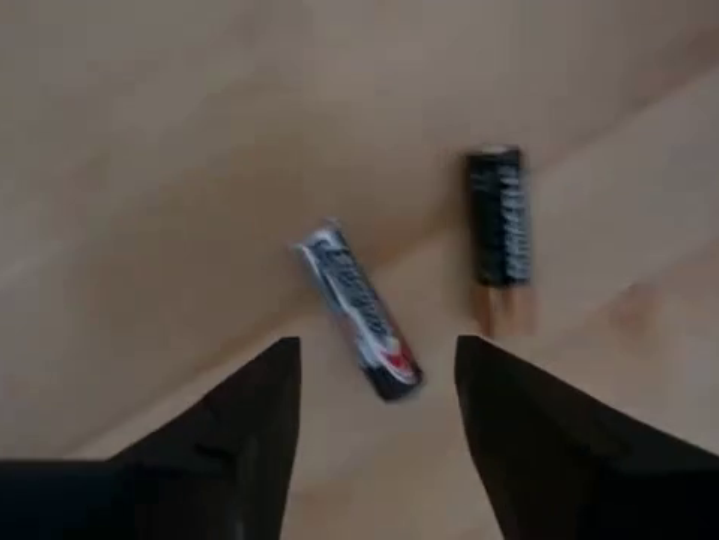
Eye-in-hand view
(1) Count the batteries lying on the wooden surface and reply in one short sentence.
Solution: There are two batteries on the wooden surface.
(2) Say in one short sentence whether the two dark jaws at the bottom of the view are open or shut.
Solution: The jaws are open.
(3) Find the depth of the point at <574, 471>. Use metres.
Solution: 0.064
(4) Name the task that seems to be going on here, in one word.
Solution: Grasping
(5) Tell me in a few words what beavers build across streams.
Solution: Dams of wood and mud
